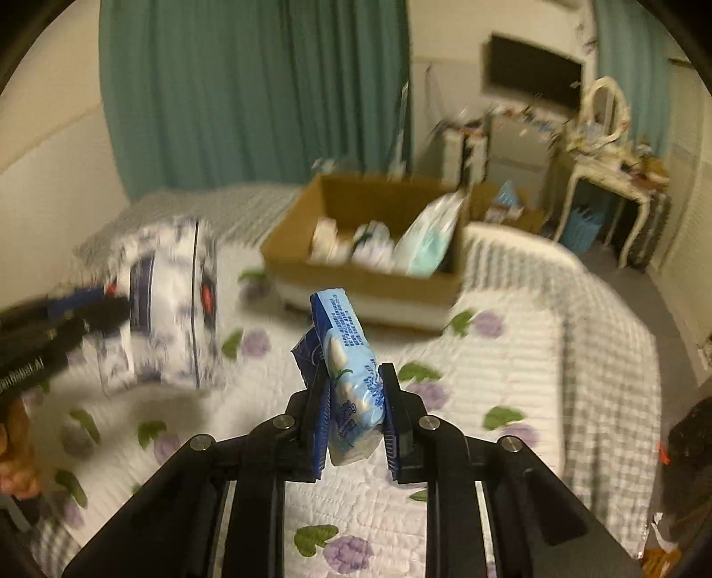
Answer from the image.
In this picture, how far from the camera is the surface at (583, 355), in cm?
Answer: 24.3 cm
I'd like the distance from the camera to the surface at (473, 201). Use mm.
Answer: 1477 mm
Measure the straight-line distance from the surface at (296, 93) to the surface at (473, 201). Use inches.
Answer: 61.3 in
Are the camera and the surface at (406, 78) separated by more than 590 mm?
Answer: yes
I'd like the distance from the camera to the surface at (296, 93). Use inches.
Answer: 65.4 in
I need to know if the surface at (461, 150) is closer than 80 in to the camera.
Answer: yes
